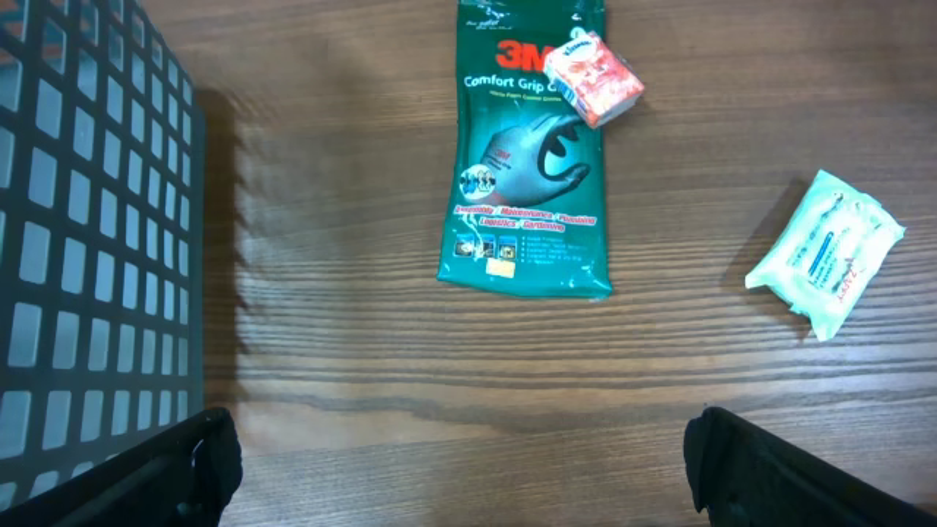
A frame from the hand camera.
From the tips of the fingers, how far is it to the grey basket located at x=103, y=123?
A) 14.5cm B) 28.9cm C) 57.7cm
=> B
